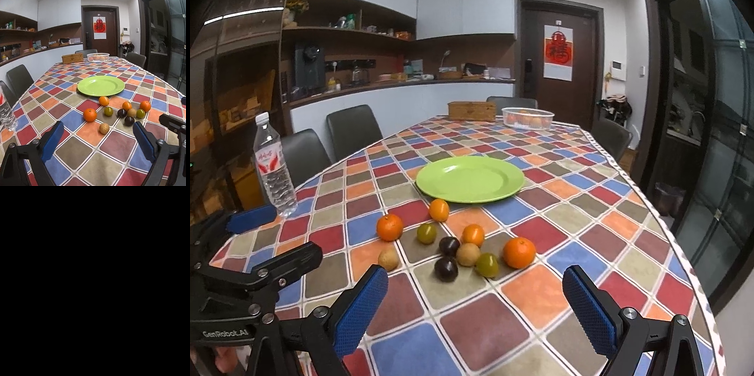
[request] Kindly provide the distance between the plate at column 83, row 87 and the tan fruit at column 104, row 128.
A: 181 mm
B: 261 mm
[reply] B
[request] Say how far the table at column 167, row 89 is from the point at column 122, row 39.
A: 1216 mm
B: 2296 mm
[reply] B
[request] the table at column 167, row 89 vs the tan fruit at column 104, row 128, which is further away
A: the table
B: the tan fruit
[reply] A
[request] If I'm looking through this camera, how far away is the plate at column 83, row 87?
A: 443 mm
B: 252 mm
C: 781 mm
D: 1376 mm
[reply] A
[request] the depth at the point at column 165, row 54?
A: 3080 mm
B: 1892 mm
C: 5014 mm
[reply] B
